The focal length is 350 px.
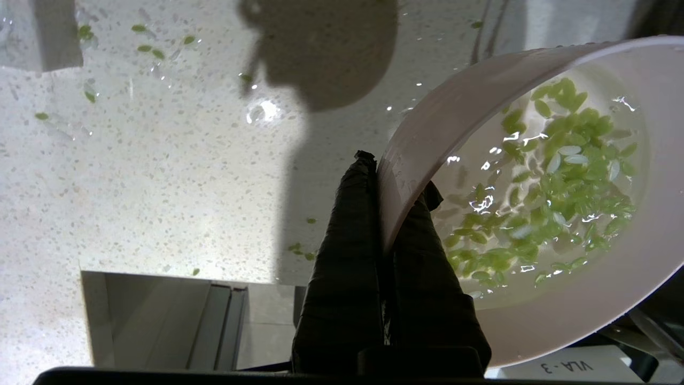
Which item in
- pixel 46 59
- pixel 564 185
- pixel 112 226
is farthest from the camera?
pixel 112 226

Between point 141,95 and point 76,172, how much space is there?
80 millimetres

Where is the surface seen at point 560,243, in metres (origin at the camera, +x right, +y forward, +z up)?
(0.098, 0.155, -0.022)

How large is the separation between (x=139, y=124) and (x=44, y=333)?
0.223 meters

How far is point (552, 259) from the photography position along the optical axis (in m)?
0.160

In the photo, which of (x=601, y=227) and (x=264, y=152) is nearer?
(x=601, y=227)

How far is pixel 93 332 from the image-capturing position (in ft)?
1.084

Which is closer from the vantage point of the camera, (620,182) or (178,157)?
(620,182)

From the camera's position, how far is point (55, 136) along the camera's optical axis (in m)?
0.244

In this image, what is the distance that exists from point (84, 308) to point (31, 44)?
8.82 inches

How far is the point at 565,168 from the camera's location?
0.459 feet

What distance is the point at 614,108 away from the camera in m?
0.131

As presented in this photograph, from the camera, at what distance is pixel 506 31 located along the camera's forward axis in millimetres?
272

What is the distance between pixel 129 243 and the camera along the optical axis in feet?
0.957

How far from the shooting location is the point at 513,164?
5.64 inches

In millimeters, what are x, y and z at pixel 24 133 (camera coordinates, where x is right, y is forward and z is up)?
(-220, 239, 42)

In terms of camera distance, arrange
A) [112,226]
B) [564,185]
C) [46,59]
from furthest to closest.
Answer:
[112,226]
[46,59]
[564,185]

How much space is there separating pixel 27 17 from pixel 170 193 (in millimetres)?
135

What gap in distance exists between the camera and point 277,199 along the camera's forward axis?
0.991ft

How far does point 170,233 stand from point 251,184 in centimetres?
8.3

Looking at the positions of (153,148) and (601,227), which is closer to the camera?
(601,227)

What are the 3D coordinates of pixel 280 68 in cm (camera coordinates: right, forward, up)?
(-4.6, 25.5, 9.3)

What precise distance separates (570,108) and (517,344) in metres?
0.105
